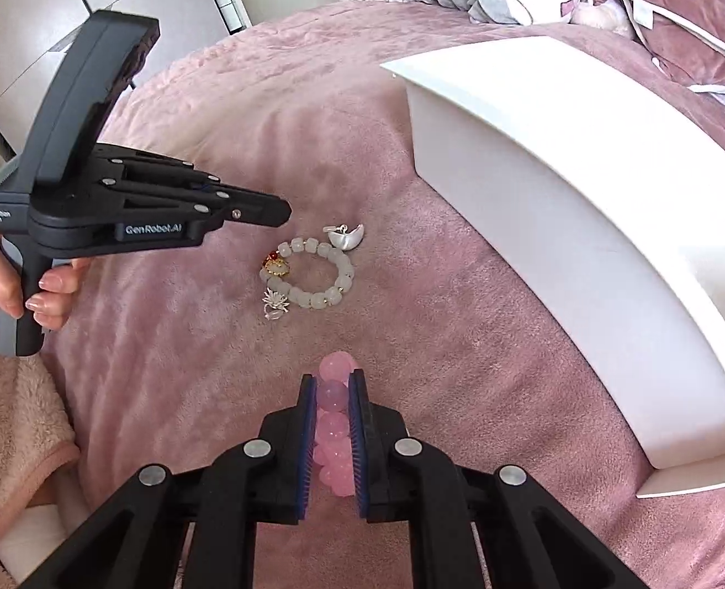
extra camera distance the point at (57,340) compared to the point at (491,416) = 45 mm
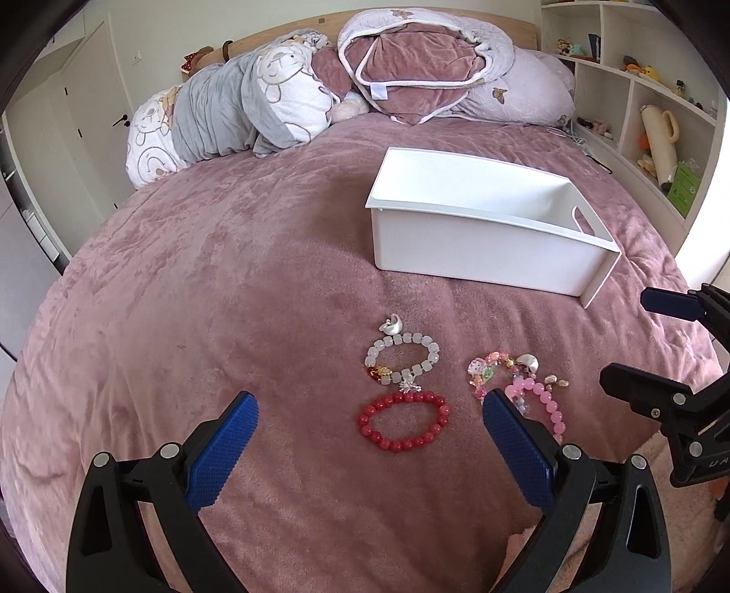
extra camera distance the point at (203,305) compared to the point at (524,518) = 129 mm
